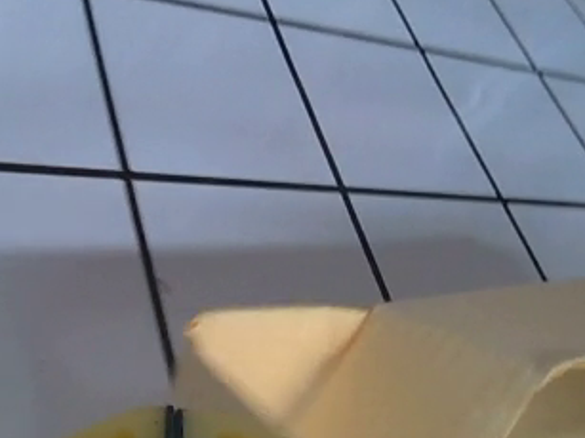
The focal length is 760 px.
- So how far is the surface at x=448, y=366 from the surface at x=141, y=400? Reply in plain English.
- I get 10.8 cm.
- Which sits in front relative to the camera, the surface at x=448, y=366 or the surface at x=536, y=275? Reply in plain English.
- The surface at x=448, y=366, it seems.
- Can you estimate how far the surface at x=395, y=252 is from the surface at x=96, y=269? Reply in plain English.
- About 13.4 cm, straight-line.
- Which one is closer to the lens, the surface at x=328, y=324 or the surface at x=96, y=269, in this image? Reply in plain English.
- The surface at x=328, y=324 is nearer the lens.
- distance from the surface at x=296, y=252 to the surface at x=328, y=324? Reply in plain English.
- 13.7 cm
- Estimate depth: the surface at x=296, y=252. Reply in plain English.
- It's 29.0 cm away.
